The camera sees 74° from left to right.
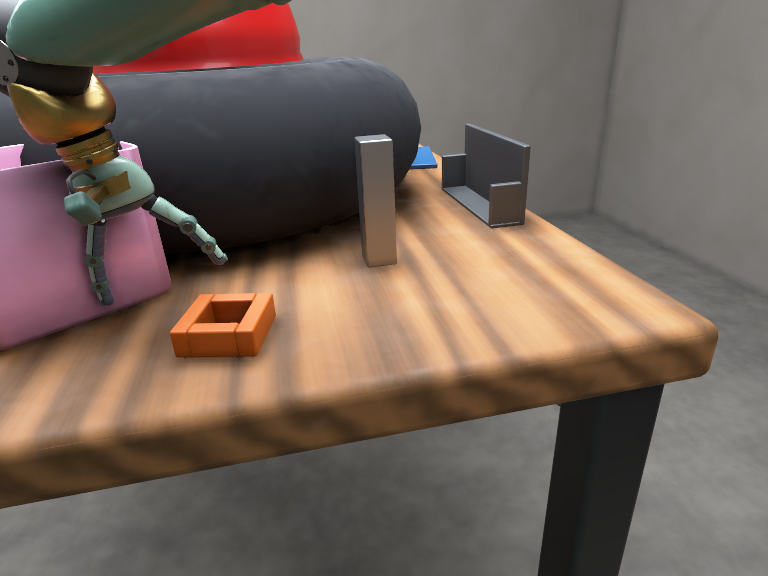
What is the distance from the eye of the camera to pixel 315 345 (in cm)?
37.1

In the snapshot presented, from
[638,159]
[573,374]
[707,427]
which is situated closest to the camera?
[573,374]

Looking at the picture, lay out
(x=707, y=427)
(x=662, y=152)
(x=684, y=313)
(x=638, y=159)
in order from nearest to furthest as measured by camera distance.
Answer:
(x=684, y=313), (x=707, y=427), (x=662, y=152), (x=638, y=159)

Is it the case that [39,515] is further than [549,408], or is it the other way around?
[549,408]

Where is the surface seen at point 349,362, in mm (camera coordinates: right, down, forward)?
(-24, 51, 350)

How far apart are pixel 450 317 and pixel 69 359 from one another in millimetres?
284

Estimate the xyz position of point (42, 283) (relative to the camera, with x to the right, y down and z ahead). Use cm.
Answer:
(-25.8, -0.3, 38.4)

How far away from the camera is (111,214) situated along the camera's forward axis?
37.5 cm

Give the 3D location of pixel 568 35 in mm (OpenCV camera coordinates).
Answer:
(937, -1282, 2580)

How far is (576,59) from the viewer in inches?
103.94

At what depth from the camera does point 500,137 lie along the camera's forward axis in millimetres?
600

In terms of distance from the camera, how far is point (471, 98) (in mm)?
2608

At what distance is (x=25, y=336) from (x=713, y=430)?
155.2 centimetres

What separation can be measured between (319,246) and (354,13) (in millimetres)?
2153

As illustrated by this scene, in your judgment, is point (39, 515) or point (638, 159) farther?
point (638, 159)

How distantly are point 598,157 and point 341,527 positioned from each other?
100.43 inches

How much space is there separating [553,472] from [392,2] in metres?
2.377

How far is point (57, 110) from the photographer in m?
0.321

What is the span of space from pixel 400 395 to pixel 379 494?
3.228 feet

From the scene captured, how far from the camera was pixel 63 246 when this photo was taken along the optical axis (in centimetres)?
38.7

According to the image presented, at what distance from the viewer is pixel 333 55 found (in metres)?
2.384

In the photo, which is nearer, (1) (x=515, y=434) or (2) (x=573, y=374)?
(2) (x=573, y=374)

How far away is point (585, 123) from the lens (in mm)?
2800
